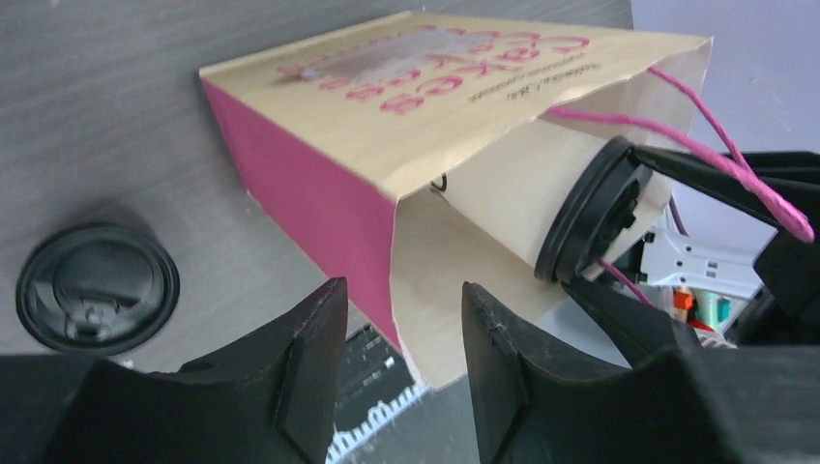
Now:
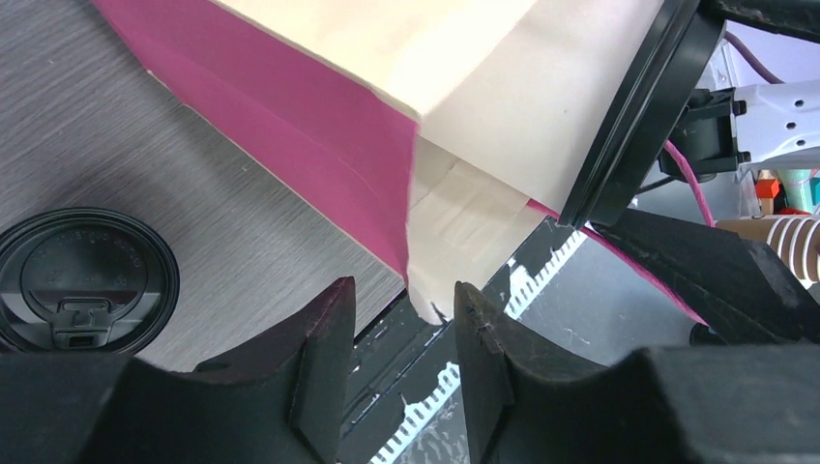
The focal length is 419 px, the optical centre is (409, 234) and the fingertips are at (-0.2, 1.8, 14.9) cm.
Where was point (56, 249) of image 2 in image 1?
[88, 255]
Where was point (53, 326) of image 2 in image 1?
[69, 317]
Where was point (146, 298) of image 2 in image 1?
[146, 305]
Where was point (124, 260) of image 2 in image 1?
[137, 272]
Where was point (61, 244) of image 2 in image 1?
[93, 251]
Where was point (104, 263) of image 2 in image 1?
[122, 273]
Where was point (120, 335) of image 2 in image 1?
[117, 334]
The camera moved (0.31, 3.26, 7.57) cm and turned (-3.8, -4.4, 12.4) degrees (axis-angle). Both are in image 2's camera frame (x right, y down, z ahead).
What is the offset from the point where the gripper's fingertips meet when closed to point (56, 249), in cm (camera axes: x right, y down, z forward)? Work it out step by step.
In image 1: (88, 255)
Lens distortion: small
With the camera's turn undone = (88, 255) rotated by (3.8, 4.4, -12.4) degrees = (146, 288)
Disparity in x = 146 - 56 = 90 px
Pixels from centre = 146 - 409 = -263 px
Depth = (focal length × move right - pixels from centre × move ahead) / disparity = (419 × 0.31 - (-263) × 7.57) / 90 = (129.89 - (-1990.91)) / 90 = 2120.8 / 90 = 23.6 cm
Right of the camera ≈ -20.2 cm
Down from the camera ≈ 0.9 cm
From the fingertips = (right, down, depth) - fingertips = (-20.2, 0.9, 23.6) - (-0.2, 1.8, 14.9) = (-20.0, -0.9, 8.7) cm
Is that point where the fingertips would close? no
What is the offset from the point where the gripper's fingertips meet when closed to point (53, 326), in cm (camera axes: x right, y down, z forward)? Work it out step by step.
In image 1: (69, 317)
Lens distortion: small
With the camera's turn undone = (69, 317) rotated by (3.8, 4.4, -12.4) degrees = (144, 348)
Disparity in x = 144 - 53 = 91 px
Pixels from centre = 144 - 409 = -265 px
Depth = (focal length × move right - pixels from centre × move ahead) / disparity = (419 × 0.31 - (-265) × 7.57) / 91 = (129.89 - (-2006.05)) / 91 = 2135.94 / 91 = 23.5 cm
Right of the camera ≈ -20.3 cm
Down from the camera ≈ 5.2 cm
From the fingertips = (right, down, depth) - fingertips = (-20.3, 5.2, 23.5) - (-0.2, 1.8, 14.9) = (-20.1, 3.4, 8.6) cm
Is that point where the fingertips would close? no
